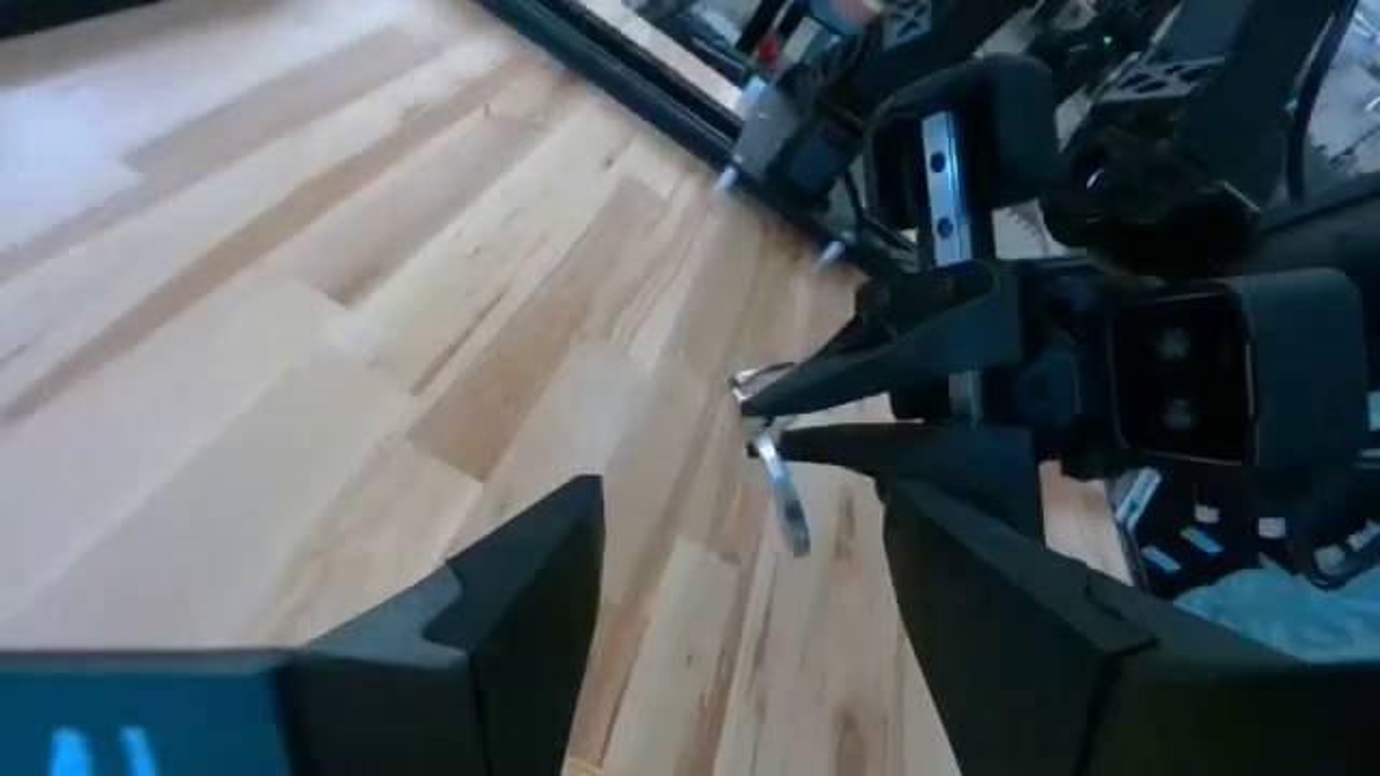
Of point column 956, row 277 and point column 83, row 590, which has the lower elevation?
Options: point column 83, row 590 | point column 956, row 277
point column 83, row 590
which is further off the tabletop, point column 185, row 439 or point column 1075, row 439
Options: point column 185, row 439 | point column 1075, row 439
point column 1075, row 439
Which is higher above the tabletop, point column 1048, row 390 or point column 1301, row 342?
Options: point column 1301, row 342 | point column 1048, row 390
point column 1301, row 342
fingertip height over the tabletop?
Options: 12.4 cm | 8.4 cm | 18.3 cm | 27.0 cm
18.3 cm
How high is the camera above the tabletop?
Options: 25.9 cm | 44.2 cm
25.9 cm
